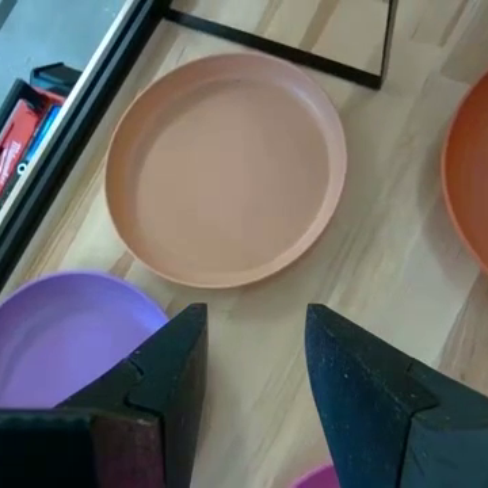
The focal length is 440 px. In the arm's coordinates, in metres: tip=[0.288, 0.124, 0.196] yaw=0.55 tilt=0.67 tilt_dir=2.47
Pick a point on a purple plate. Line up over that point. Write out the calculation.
Purple plate: at (56, 339)
Spot straight below the gripper: (317, 353)
Offset right in the picture ≈ -0.200 m
Offset up in the picture ≈ 0.013 m
Picture right, in the arm's axes = (cos(yaw), sin(yaw)) = (cos(0.55), sin(0.55)) = (0.853, 0.523)
Picture up, in the arm's axes = (-sin(yaw), cos(yaw)) = (-0.523, 0.853)
Move = offset right * picture right + offset up * picture up = -0.200 * (0.853, 0.523) + 0.013 * (-0.523, 0.853) = (-0.177, -0.094) m
New position = tip + move = (0.288, 0.124) + (-0.177, -0.094) = (0.111, 0.030) m
Distance to move = sqrt((-0.177)^2 + (-0.094)^2) = 0.200 m
Lined up to begin with (within 0.02 m)? 0.200 >= 0.02, so no
